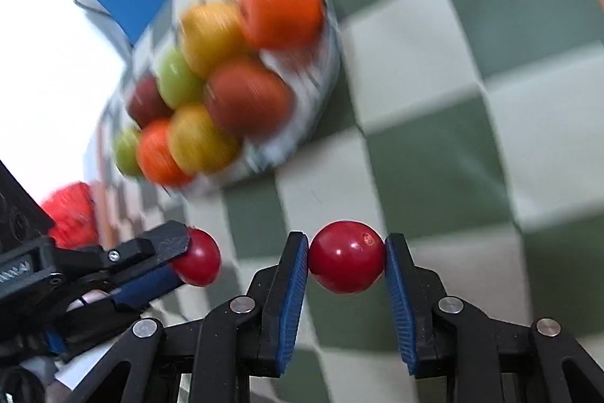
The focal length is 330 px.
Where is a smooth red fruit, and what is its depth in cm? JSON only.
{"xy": [345, 254], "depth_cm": 11.7}
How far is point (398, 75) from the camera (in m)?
0.199
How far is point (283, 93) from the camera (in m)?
0.205
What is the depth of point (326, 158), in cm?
23.1
